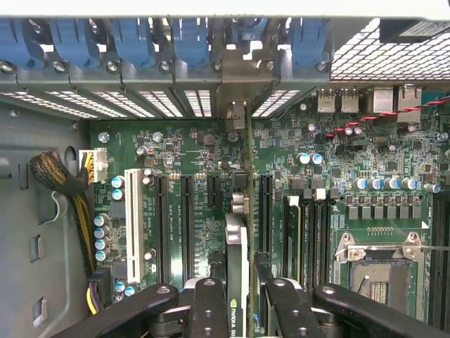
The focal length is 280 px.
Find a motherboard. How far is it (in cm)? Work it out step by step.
Position in the image: (344, 190)
Edge pixels: (93, 190), (432, 212)
Size in pixels = √((432 − 93)² + (212 − 190)²) = 340 px
Real size ≈ 27.8 cm
Depth = focal length × real size ÷ size in pixels = 280 × 27.8 ÷ 340 = 22.9 cm
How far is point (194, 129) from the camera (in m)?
0.219
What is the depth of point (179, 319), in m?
0.093
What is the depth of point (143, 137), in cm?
21.8
